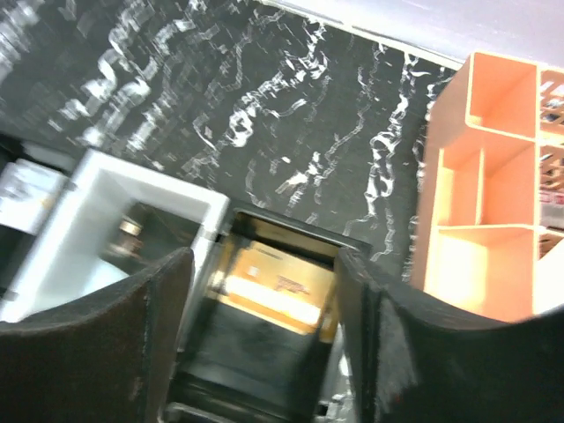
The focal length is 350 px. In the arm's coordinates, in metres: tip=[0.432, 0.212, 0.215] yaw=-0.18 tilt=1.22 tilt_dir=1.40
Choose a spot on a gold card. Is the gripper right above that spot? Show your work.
Gold card: pixel (270, 284)
Going straight down, the gripper lands at: (273, 299)
Error right in the image ≈ -0.003 m
Error up in the image ≈ 0.014 m
Image right, in the arm's axes = (cos(yaw), sin(yaw)) = (cos(-0.18), sin(-0.18)) = (0.984, -0.179)
Image up, in the arm's axes = (-sin(yaw), cos(yaw)) = (0.179, 0.984)
Move = error right × image right + error up × image up = -0.003 × (0.984, -0.179) + 0.014 × (0.179, 0.984) = (0.000, 0.014) m
Goal = tip + move = (0.432, 0.212) + (0.000, 0.014) = (0.432, 0.226) m
Distance to move = √(0.000² + 0.014²) = 0.014 m
Lined up (within 0.02 m)? 0.014 < 0.02, so yes
